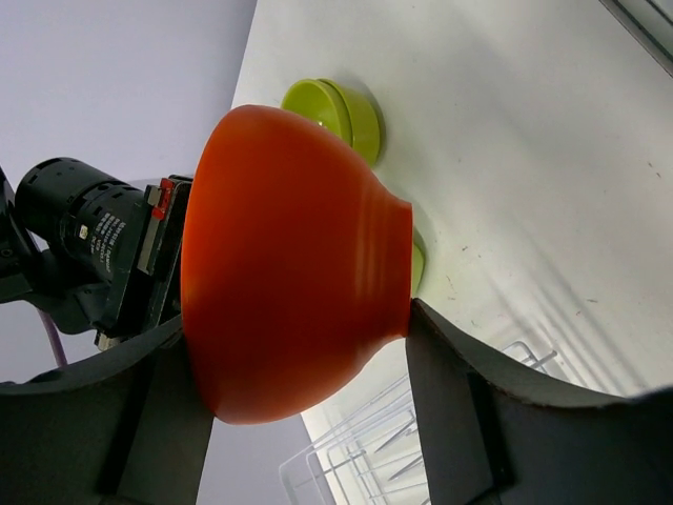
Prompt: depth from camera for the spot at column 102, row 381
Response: Roughly 7.2cm.

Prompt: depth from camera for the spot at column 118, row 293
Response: Roughly 20.8cm.

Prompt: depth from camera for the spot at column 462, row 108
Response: Roughly 33.0cm.

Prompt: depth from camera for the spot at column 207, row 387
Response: Roughly 10.7cm.

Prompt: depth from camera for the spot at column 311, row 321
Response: Roughly 10.5cm.

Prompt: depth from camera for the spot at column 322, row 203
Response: Roughly 10.6cm.

